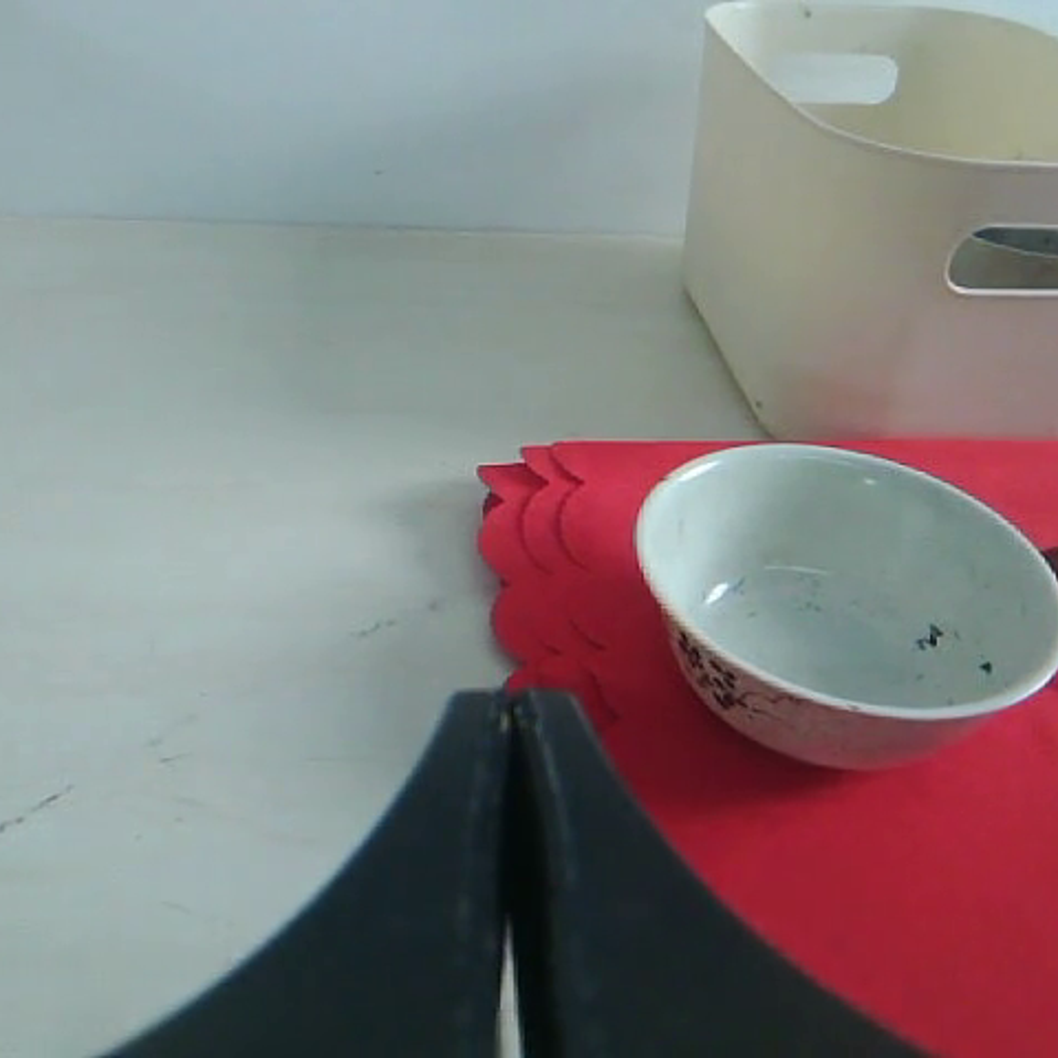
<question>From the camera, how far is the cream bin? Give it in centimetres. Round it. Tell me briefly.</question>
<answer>Maybe 38 cm.</answer>
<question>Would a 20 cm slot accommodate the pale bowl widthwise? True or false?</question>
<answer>True.</answer>
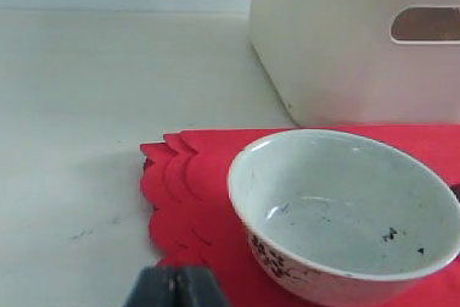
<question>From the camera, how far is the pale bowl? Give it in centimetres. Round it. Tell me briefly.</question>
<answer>Maybe 40 cm.</answer>
